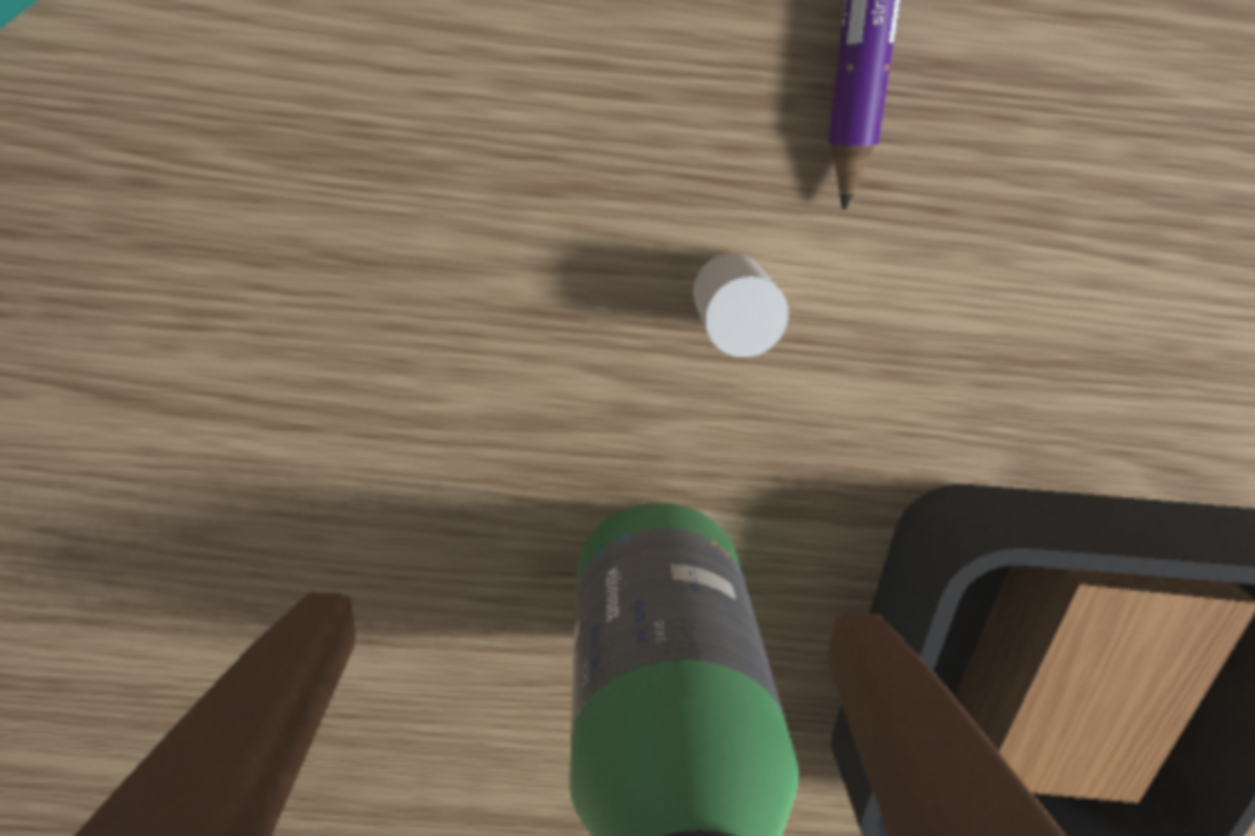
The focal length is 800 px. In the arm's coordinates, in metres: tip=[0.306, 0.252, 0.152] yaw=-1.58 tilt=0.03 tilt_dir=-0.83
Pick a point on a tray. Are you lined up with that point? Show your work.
Tray: pixel (1113, 538)
Where the gripper would land: (593, 353)
Gap right in the image ≈ 0.137 m
Gap up in the image ≈ -0.037 m
Image right, in the arm's axes = (cos(yaw), sin(yaw)) = (cos(-1.58), sin(-1.58)) = (-0.009, -1.000)
Image up, in the arm's axes = (-sin(yaw), cos(yaw)) = (1.000, -0.009)
Move = gap right · image right + gap up · image up = 0.137 · (-0.009, -1.000) + (-0.037) · (1.000, -0.009) = (-0.038, -0.137) m
Goal = tip + move = (0.306, 0.252) + (-0.038, -0.137) = (0.268, 0.115) m
Distance to move = √((-0.038)² + (-0.137)²) = 0.142 m
Lined up (within 0.02 m)? 0.142 ≥ 0.02, so no
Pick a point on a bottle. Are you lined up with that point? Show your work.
Bottle: pixel (680, 754)
Where the gripper would land: (593, 353)
Gap right in the image ≈ 0.019 m
Gap up in the image ≈ -0.050 m
Image right, in the arm's axes = (cos(yaw), sin(yaw)) = (cos(-1.58), sin(-1.58)) = (-0.009, -1.000)
Image up, in the arm's axes = (-sin(yaw), cos(yaw)) = (1.000, -0.009)
Move = gap right · image right + gap up · image up = 0.019 · (-0.009, -1.000) + (-0.050) · (1.000, -0.009) = (-0.050, -0.019) m
Goal = tip + move = (0.306, 0.252) + (-0.050, -0.019) = (0.256, 0.233) m
Distance to move = √((-0.050)² + (-0.019)²) = 0.053 m
Lined up (within 0.02 m)? 0.053 ≥ 0.02, so no
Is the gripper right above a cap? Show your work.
Cap: pixel (738, 306)
Where the gripper would land: (593, 353)
Gap right in the image ≈ 0.033 m
Gap up in the image ≈ 0.020 m
Image right, in the arm's axes = (cos(yaw), sin(yaw)) = (cos(-1.58), sin(-1.58)) = (-0.009, -1.000)
Image up, in the arm's axes = (-sin(yaw), cos(yaw)) = (1.000, -0.009)
Move = gap right · image right + gap up · image up = 0.033 · (-0.009, -1.000) + 0.020 · (1.000, -0.009) = (0.020, -0.033) m
Goal = tip + move = (0.306, 0.252) + (0.020, -0.033) = (0.326, 0.219) m
Distance to move = √(0.020² + (-0.033)²) = 0.039 m
Lined up (within 0.02 m)? 0.039 ≥ 0.02, so no
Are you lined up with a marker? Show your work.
Marker: pixel (863, 59)
Where the gripper would land: (593, 353)
Gap right in the image ≈ 0.056 m
Gap up in the image ≈ 0.072 m
Image right, in the arm's axes = (cos(yaw), sin(yaw)) = (cos(-1.58), sin(-1.58)) = (-0.009, -1.000)
Image up, in the arm's axes = (-sin(yaw), cos(yaw)) = (1.000, -0.009)
Move = gap right · image right + gap up · image up = 0.056 · (-0.009, -1.000) + 0.072 · (1.000, -0.009) = (0.071, -0.057) m
Goal = tip + move = (0.306, 0.252) + (0.071, -0.057) = (0.377, 0.195) m
Distance to move = √(0.071² + (-0.057)²) = 0.091 m
Lined up (within 0.02 m)? 0.091 ≥ 0.02, so no
